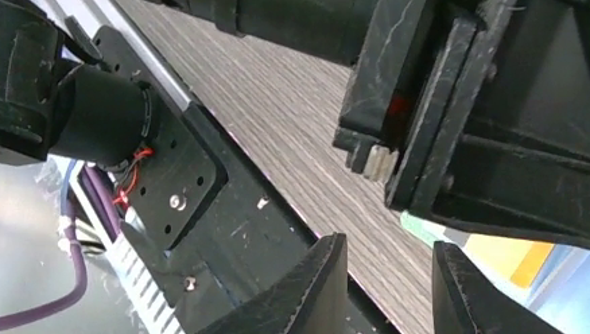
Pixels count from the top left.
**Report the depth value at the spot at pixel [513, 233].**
0.148 meters.

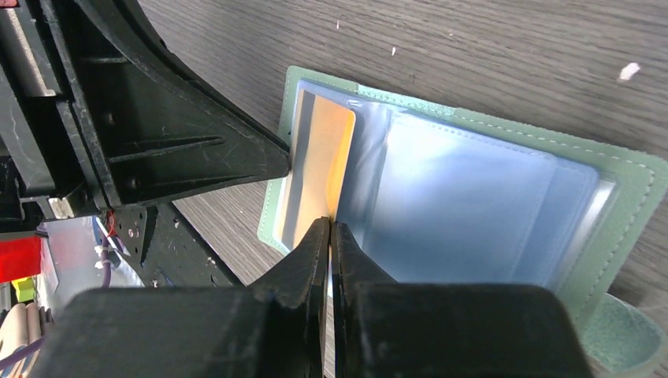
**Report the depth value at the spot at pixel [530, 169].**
0.115 meters.

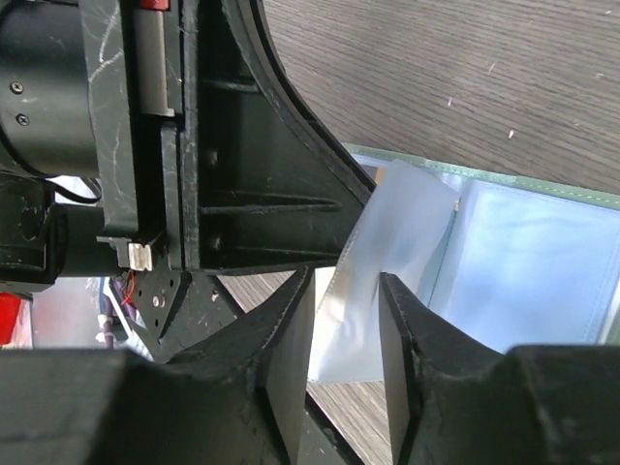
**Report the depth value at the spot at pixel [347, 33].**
0.239 meters.

